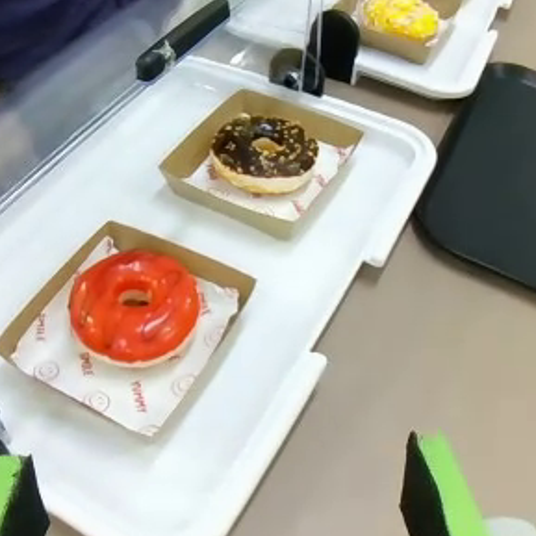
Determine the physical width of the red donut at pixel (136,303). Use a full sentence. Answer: Edge to edge, the red donut at pixel (136,303) spans 0.089 m.
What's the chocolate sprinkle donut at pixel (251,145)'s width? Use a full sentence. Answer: Measured across, the chocolate sprinkle donut at pixel (251,145) comes to 0.090 m.
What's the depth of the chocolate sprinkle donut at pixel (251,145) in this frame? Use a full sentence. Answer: In camera coordinates, the chocolate sprinkle donut at pixel (251,145) has a depth of 0.577 m.
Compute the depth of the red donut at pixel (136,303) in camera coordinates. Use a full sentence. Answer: The estimated depth of the red donut at pixel (136,303) from the camera is 0.467 m.
